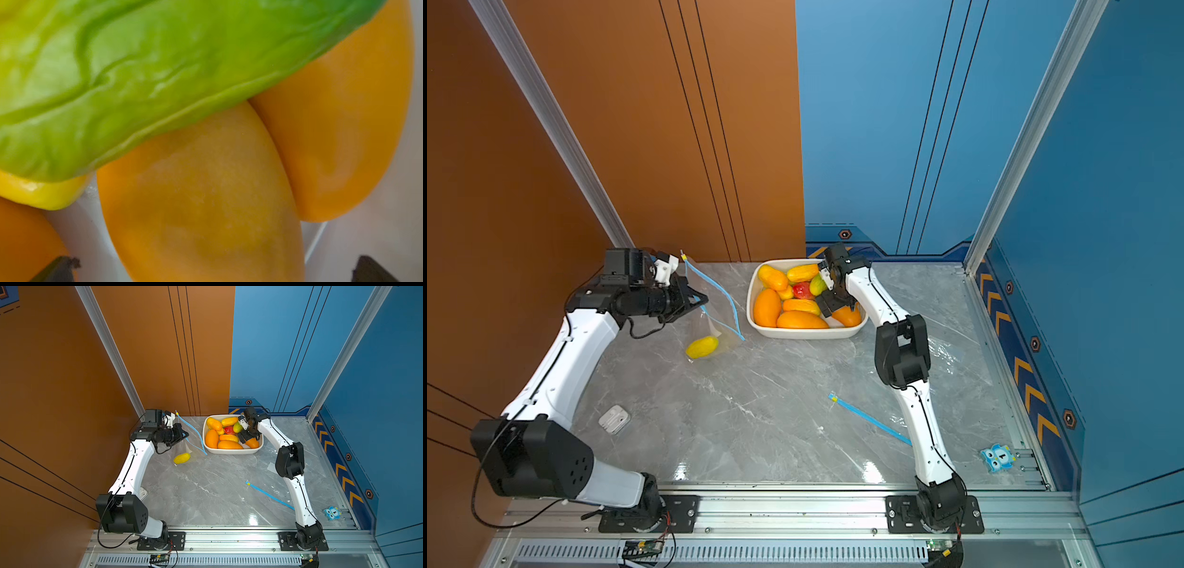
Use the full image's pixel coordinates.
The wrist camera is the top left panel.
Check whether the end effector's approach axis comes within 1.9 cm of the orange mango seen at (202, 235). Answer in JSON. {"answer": true}
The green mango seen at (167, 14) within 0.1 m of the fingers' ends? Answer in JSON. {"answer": true}
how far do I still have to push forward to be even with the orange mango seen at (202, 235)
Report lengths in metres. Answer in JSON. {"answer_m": 0.008}
